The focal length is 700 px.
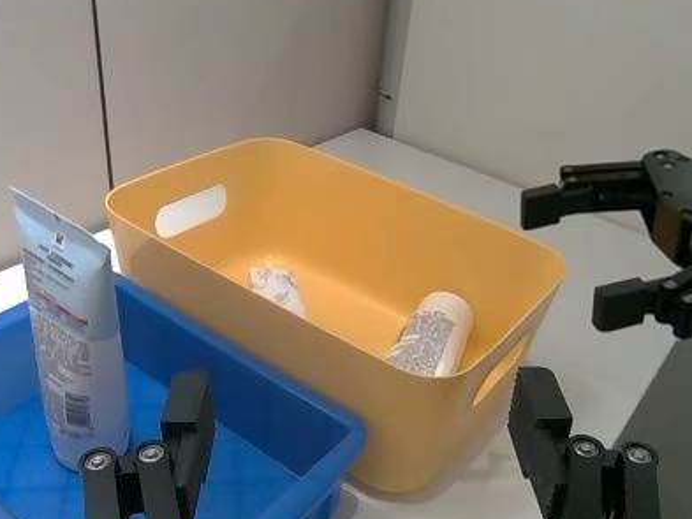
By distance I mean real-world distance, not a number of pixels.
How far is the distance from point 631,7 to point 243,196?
48.8 cm

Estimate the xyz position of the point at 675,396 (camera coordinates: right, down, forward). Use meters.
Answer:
(0.440, 0.184, 0.912)

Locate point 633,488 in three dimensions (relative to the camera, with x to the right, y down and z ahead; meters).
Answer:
(0.061, 0.049, 0.143)

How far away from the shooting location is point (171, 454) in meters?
0.15

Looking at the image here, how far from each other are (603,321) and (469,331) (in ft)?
0.84

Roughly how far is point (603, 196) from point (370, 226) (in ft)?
0.97

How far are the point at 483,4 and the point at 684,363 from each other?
522 mm

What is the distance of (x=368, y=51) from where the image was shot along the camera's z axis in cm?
95.8

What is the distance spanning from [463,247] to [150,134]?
316 millimetres

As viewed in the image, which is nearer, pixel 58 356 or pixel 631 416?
pixel 58 356

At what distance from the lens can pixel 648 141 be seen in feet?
2.70

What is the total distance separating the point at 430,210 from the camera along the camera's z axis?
0.56 meters

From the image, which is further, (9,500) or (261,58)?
(261,58)

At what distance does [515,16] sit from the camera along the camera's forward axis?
859 mm

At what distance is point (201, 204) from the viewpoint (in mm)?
687

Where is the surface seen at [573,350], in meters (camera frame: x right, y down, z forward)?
(0.206, 0.084, 0.626)

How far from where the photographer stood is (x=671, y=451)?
37.21 inches

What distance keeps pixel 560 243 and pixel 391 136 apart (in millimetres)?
327

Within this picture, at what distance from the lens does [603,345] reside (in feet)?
2.10

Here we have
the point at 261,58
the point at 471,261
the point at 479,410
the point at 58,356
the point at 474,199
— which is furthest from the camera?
the point at 474,199

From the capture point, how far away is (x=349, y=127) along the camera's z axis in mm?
1006

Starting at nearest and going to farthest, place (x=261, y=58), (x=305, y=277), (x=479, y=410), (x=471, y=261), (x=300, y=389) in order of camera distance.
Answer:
(x=300, y=389) → (x=479, y=410) → (x=471, y=261) → (x=305, y=277) → (x=261, y=58)

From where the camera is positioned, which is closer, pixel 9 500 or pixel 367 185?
pixel 9 500
